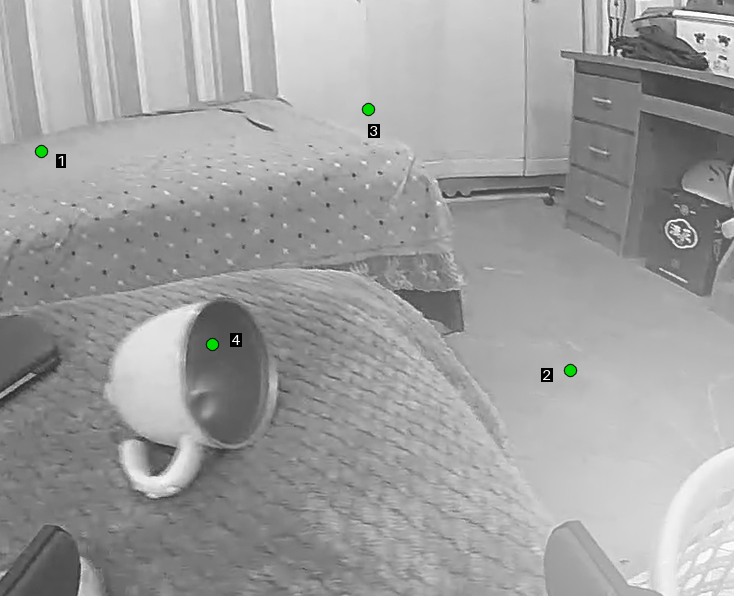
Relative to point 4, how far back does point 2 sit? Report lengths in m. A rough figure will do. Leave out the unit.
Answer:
1.0
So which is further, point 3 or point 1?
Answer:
point 3
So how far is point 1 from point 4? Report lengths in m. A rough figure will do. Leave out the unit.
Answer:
1.7
